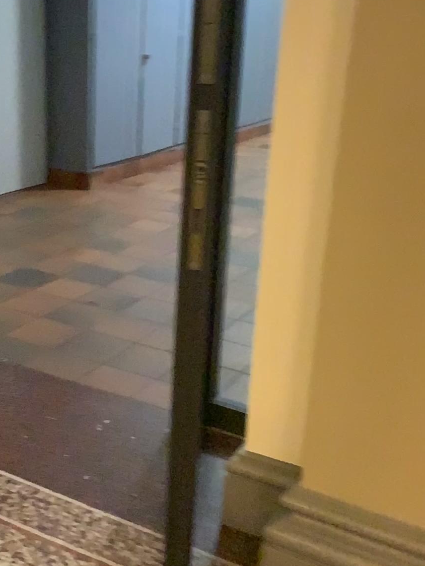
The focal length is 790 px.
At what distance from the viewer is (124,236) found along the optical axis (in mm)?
4789

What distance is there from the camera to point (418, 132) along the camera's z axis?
5.58 feet

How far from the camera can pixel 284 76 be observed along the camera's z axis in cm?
188

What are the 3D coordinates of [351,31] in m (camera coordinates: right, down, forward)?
(0.30, -0.55, 1.71)

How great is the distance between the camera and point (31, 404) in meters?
2.81

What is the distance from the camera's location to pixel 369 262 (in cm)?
183

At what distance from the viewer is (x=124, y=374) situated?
3085mm

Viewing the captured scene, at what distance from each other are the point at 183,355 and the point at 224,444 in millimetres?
322

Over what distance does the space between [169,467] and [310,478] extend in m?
0.52

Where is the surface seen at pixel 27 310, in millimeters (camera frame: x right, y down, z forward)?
(-852, 129, 3618)

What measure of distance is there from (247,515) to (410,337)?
2.23ft

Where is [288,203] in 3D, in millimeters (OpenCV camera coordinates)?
(186, -198, 1961)

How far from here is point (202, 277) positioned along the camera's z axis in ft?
8.33

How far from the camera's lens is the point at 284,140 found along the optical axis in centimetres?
192

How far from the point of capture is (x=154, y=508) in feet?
7.52
